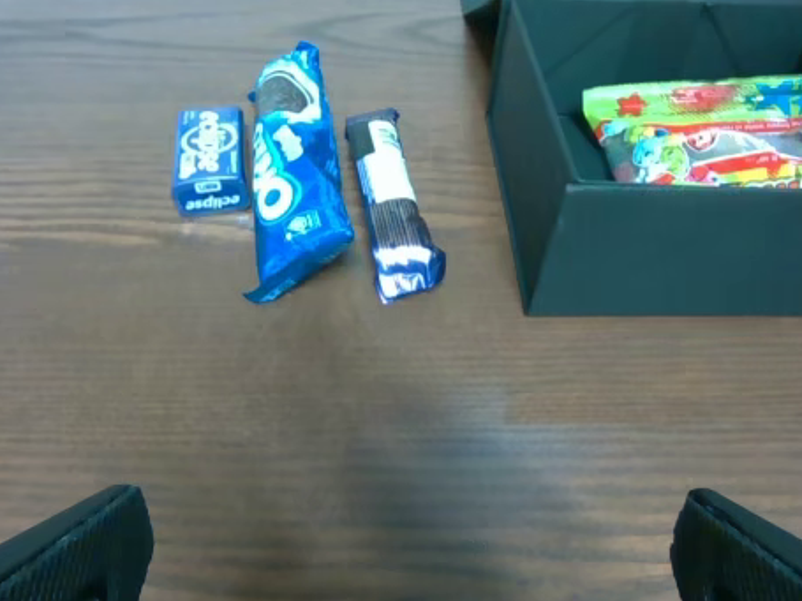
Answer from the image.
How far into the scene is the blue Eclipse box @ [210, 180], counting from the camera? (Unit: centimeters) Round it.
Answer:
30 centimeters
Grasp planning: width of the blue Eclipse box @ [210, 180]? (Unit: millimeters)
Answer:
36 millimeters
